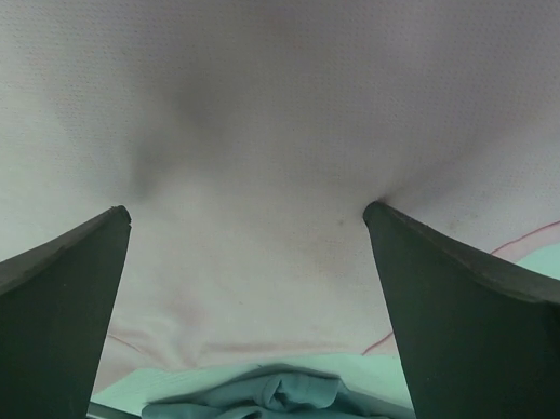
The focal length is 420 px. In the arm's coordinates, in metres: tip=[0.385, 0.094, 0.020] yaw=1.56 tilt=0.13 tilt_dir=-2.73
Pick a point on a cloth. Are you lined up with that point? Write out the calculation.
Cloth: pixel (282, 396)
Going straight down, the gripper lands at: (248, 202)
Offset right in the image: about 0.020 m
Offset up in the image: about -0.174 m
Image right, in the arm's axes = (cos(yaw), sin(yaw)) = (cos(1.56), sin(1.56)) = (0.011, 1.000)
Image up, in the arm's axes = (-sin(yaw), cos(yaw)) = (-1.000, 0.011)
Move = offset right * image right + offset up * image up = 0.020 * (0.011, 1.000) + (-0.174) * (-1.000, 0.011) = (0.174, 0.018) m
Goal = tip + move = (0.385, 0.094) + (0.174, 0.018) = (0.559, 0.112) m
Length of the move = sqrt(0.174^2 + 0.018^2) = 0.175 m
Lined up (within 0.02 m)? 0.175 >= 0.02, so no
